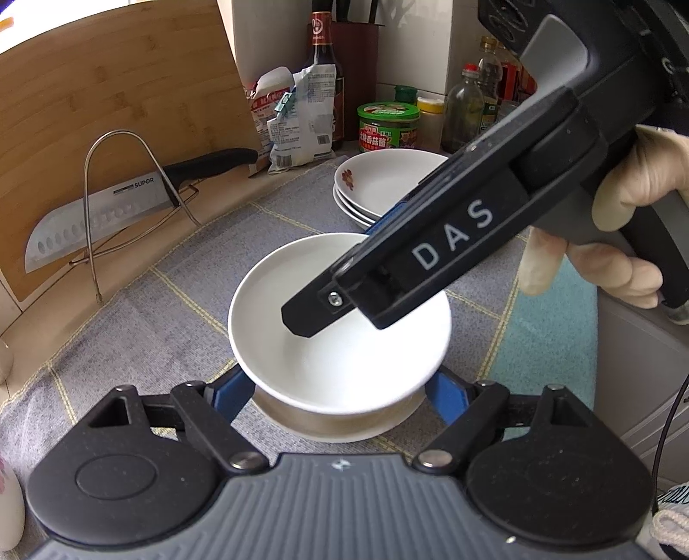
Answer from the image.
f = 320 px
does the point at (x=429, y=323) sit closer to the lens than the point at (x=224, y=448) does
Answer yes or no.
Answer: No
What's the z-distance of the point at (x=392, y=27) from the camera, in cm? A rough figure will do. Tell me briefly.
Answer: The point at (x=392, y=27) has a depth from the camera of 44 centimetres.
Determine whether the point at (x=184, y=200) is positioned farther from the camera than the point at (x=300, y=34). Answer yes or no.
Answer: No
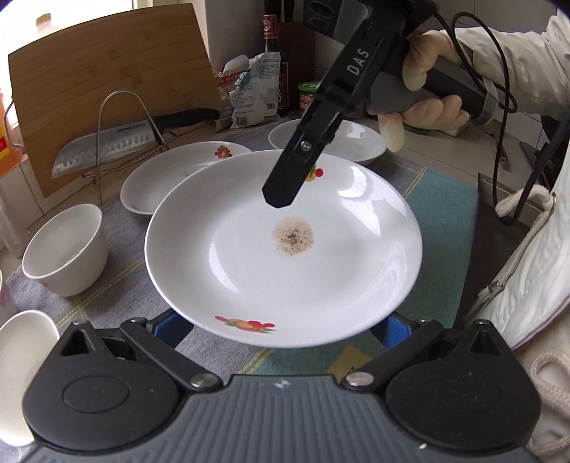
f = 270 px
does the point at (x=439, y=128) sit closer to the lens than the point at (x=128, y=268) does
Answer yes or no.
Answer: Yes
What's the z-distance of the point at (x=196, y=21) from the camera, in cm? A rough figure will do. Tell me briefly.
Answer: The point at (x=196, y=21) has a depth from the camera of 35 centimetres.
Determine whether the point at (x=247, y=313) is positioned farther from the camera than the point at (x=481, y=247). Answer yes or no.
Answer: No
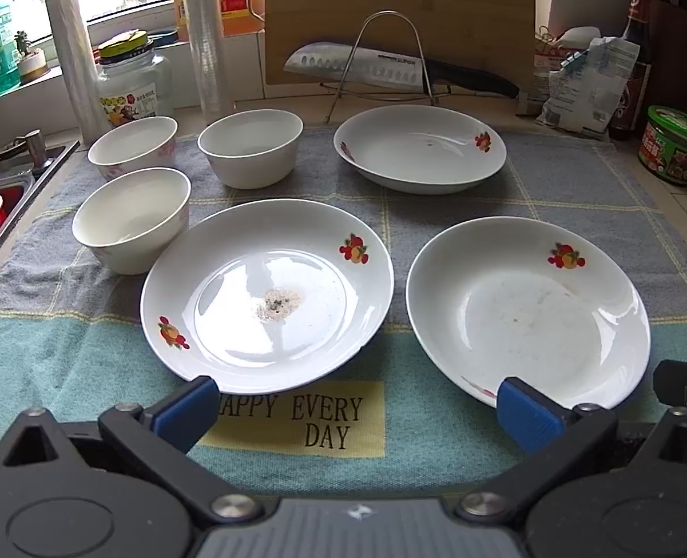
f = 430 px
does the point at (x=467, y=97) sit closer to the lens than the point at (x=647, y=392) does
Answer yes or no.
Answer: No
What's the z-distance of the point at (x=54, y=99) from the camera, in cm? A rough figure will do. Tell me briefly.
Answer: The point at (x=54, y=99) has a depth from the camera of 57 centimetres.
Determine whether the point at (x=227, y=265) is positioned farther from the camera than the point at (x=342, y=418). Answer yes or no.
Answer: Yes
